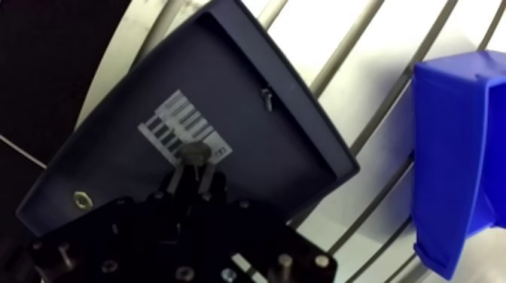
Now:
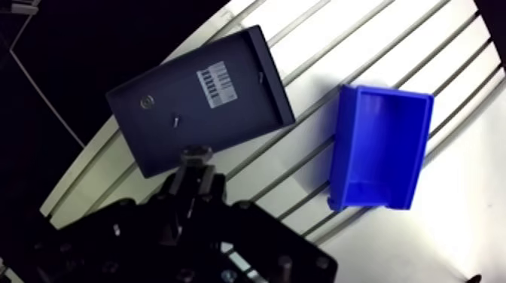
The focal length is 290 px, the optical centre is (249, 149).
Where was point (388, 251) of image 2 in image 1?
[482, 259]
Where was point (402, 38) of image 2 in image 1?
out of view
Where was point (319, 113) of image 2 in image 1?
[385, 124]
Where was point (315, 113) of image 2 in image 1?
[379, 126]
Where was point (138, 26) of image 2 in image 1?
[90, 46]
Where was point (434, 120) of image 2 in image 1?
out of view
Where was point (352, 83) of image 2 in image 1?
[428, 59]
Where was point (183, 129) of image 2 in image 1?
hidden
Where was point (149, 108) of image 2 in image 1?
[91, 209]
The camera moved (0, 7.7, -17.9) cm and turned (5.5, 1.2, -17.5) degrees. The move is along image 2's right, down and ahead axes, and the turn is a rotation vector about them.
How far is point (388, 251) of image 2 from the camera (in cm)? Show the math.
Same point in image 1: (482, 259)
Lens distortion: too large to triangulate
Depth by eye ≈ 42.9 cm
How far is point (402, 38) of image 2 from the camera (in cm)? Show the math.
Same point in image 1: out of view, so can't triangulate
Depth by eye ≈ 33.9 cm
